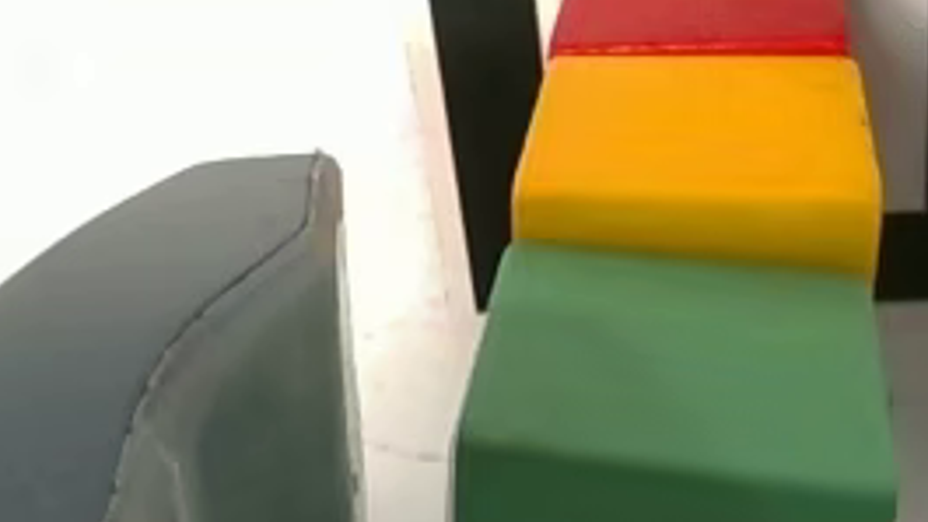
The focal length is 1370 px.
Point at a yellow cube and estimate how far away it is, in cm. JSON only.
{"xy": [695, 155], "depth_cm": 16.0}
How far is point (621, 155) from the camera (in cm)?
16.2
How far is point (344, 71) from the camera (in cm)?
24.5
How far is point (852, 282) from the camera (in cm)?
14.7
